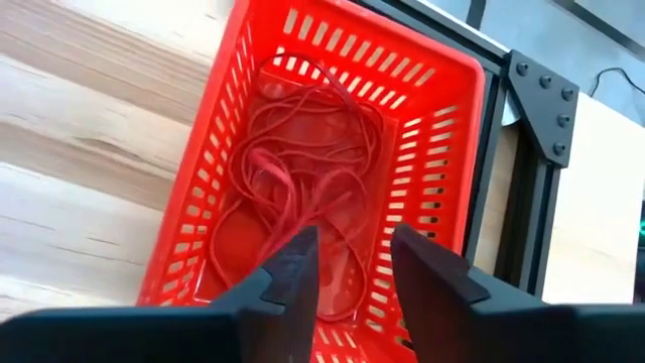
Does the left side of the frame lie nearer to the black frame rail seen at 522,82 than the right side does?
no

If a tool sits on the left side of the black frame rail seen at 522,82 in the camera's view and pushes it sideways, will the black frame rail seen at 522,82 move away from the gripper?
yes

